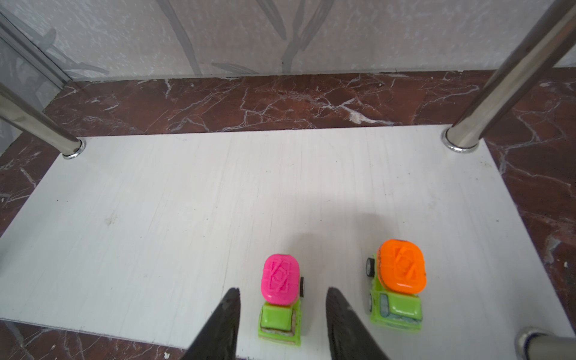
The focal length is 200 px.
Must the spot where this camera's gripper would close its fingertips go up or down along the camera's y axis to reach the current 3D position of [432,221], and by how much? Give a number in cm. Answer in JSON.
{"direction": "up", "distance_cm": 1.9}

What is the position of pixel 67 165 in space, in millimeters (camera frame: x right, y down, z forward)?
(-276, -20, 263)

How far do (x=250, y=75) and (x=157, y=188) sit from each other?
11.61 inches

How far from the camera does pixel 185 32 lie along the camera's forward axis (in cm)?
39.5

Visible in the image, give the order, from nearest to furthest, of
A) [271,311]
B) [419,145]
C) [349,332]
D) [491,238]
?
[349,332] < [271,311] < [491,238] < [419,145]

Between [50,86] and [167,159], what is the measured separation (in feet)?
1.872

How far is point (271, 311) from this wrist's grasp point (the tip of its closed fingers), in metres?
0.044

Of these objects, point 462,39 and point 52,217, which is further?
point 462,39

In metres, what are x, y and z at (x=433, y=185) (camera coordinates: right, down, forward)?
(0.137, 0.003, 0.181)

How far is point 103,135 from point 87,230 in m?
0.254

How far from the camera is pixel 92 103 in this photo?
1.445ft

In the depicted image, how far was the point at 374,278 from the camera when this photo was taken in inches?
5.70

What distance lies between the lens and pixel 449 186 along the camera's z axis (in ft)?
0.588

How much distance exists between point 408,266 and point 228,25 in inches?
17.12

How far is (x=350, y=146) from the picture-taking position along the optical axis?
21.3 cm

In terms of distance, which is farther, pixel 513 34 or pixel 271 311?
pixel 513 34

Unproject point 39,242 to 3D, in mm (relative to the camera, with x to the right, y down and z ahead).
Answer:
(-255, 60, 215)

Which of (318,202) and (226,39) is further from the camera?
(226,39)

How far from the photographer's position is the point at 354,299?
0.150 meters

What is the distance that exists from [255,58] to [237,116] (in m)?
0.141

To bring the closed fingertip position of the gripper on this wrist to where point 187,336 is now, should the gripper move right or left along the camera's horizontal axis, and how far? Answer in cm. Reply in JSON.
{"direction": "left", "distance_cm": 7.0}

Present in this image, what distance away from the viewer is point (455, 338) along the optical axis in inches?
5.21

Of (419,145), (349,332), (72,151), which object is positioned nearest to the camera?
(349,332)

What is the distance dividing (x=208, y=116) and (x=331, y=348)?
1.194 ft

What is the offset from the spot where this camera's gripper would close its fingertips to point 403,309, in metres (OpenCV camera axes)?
(0.074, 0.020, 0.025)

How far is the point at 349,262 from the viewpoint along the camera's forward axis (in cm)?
16.2

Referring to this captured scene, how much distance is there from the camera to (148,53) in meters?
0.444
